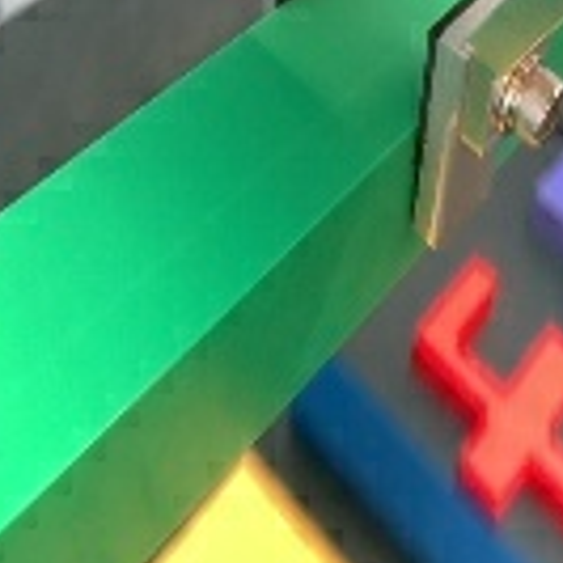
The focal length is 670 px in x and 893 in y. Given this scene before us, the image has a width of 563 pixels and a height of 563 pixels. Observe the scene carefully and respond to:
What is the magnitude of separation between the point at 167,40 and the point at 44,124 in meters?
0.089

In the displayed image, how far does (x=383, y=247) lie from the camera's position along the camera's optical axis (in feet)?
0.513

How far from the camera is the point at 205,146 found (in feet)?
0.455

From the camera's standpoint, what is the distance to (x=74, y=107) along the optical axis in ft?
1.321

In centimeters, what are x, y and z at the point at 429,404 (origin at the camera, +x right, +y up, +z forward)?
(10.0, -6.2, 44.1)

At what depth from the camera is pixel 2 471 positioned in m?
0.106

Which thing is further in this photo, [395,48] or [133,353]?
[395,48]

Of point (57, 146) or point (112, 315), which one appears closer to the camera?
point (112, 315)

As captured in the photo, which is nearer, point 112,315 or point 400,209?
point 112,315

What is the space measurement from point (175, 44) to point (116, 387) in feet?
1.144

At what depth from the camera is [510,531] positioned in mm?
399

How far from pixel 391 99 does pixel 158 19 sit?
0.315m

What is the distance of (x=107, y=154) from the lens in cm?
13.6

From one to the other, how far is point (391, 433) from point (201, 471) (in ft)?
0.877

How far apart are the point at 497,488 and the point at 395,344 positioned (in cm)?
11.1

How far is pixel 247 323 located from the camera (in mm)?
126

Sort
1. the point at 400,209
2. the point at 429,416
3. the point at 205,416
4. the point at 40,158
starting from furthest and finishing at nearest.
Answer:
the point at 429,416 → the point at 40,158 → the point at 400,209 → the point at 205,416

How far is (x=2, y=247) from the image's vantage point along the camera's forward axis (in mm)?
126

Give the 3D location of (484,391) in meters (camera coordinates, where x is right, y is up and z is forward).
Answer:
(0.128, -0.052, 0.410)

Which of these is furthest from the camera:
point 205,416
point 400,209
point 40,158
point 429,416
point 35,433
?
point 429,416

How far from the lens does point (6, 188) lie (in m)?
0.385

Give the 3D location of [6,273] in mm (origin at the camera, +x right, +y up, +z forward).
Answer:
(-50, 1, 123)

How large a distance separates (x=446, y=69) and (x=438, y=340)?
0.318 meters
